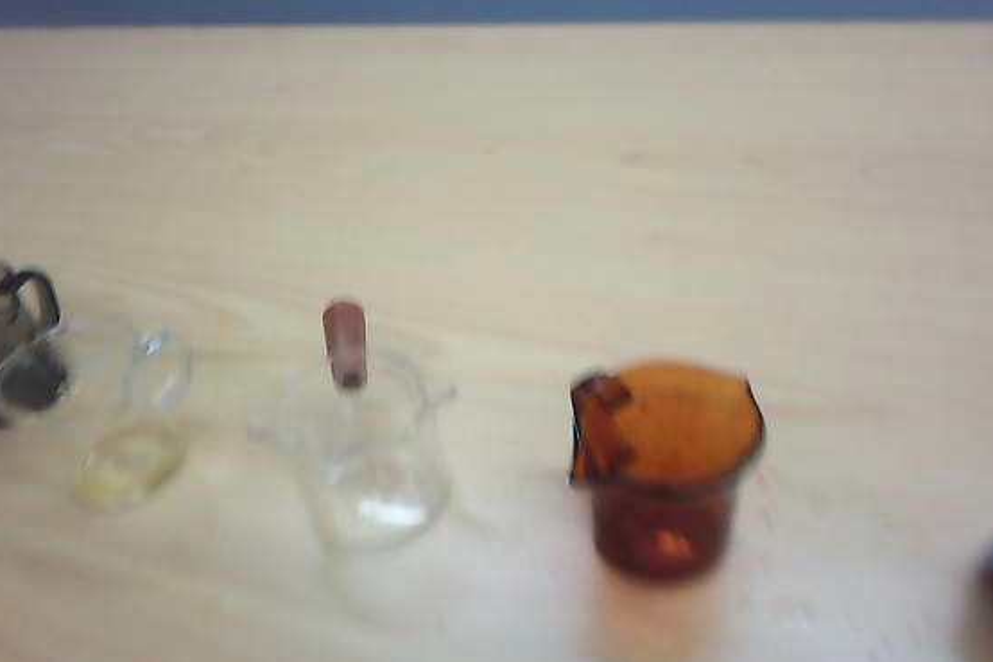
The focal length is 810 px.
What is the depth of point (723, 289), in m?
0.397
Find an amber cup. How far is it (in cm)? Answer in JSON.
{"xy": [669, 433], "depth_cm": 27.4}
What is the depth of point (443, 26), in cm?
67.6
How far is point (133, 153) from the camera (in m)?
0.592
